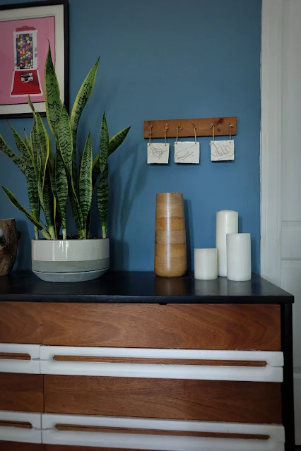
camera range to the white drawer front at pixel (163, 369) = 1.11 meters
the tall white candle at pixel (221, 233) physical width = 0.07 meters
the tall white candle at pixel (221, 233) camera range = 1.41 meters
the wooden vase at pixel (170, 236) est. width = 0.10 meters
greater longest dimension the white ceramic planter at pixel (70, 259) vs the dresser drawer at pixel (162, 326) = the dresser drawer
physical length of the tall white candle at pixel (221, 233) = 0.22 meters
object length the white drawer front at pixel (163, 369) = 0.63 meters
